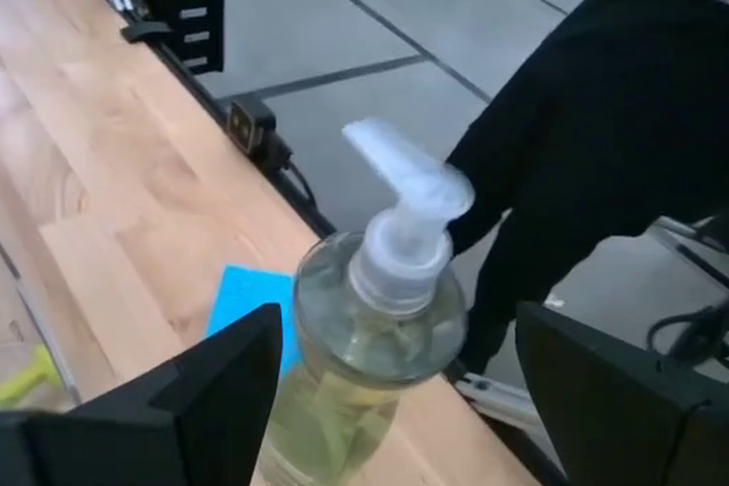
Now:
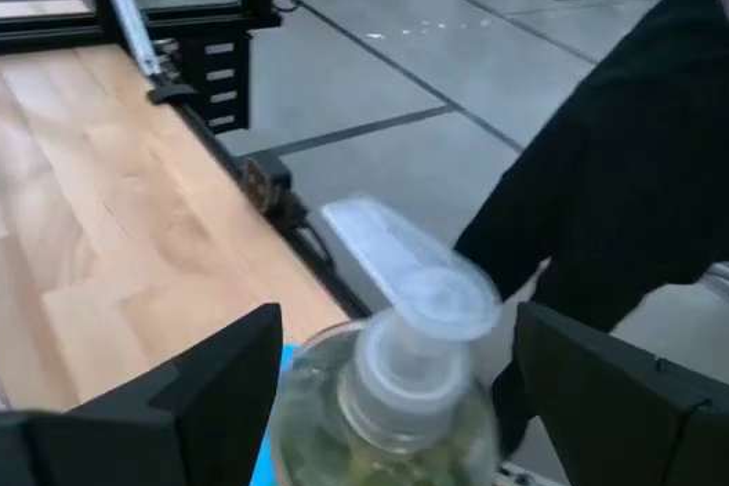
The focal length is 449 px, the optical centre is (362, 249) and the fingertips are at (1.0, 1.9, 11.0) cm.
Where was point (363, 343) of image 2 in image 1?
[371, 231]
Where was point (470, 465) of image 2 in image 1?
[437, 334]
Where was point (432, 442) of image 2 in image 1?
[416, 313]
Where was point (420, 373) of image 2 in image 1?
[414, 252]
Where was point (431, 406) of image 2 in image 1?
[421, 274]
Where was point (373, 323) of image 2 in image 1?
[376, 219]
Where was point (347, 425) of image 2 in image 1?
[355, 299]
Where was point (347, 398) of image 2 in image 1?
[357, 276]
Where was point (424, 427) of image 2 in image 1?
[414, 292]
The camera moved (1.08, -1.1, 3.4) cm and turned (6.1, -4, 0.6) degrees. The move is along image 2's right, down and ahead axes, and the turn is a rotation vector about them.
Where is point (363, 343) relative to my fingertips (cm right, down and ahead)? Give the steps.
Match in image 1: (371, 231)
Lens distortion: small
Corrected for the turn = (371, 231) rotated by (-6.1, 4, -0.6) degrees = (403, 279)
Disparity in y = 279 - 343 = -64 px
Pixels from centre = 279 - 249 = 30 px
Depth = (focal length * move down - pixels from centre * move ahead) / disparity = (449 * (-1.1) - 30 * 3.4) / (-64) = (-493.9 - 102) / (-64) = -595.9 / (-64) = 9.3 cm
Right of the camera = (x - centre x) * depth / focal length = (363 - 362) * 9.3 / 449 = 0.0 cm
Down from the camera = (y - centre y) * depth / focal length = (343 - 249) * 9.3 / 449 = 1.9 cm
From the fingertips = (right, down, depth) - fingertips = (0.0, 1.9, 9.3) - (1.0, 1.9, 11.0) = (-1.0, 0.0, -1.7) cm
Is that point where the fingertips would close? yes
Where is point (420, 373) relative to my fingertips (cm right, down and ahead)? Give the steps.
Match in image 1: (414, 252)
Lens distortion: small
Corrected for the turn = (414, 252) rotated by (-6.1, 4, -0.6) degrees = (447, 300)
Disparity in y = 300 - 373 = -73 px
Pixels from centre = 300 - 249 = 51 px
Depth = (focal length * move down - pixels from centre * move ahead) / disparity = (449 * (-1.1) - 51 * 3.4) / (-73) = (-493.9 - 173.4) / (-73) = -667.3 / (-73) = 9.1 cm
Right of the camera = (x - centre x) * depth / focal length = (420 - 362) * 9.1 / 449 = 1.2 cm
Down from the camera = (y - centre y) * depth / focal length = (373 - 249) * 9.1 / 449 = 2.5 cm
From the fingertips = (right, down, depth) - fingertips = (1.2, 2.5, 9.1) - (1.0, 1.9, 11.0) = (0.2, 0.6, -1.9) cm
Is that point where the fingertips would close? yes
